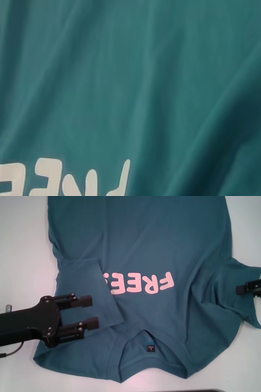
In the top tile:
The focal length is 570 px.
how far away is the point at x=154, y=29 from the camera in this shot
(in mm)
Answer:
326 mm
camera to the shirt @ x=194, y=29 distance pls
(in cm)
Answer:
30.2 cm
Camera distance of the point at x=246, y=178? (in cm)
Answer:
24.8 cm
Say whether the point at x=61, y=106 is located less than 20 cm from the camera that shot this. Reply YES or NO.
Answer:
NO
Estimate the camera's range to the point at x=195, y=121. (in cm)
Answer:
28.3 cm
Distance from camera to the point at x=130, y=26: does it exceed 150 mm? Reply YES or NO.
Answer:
YES
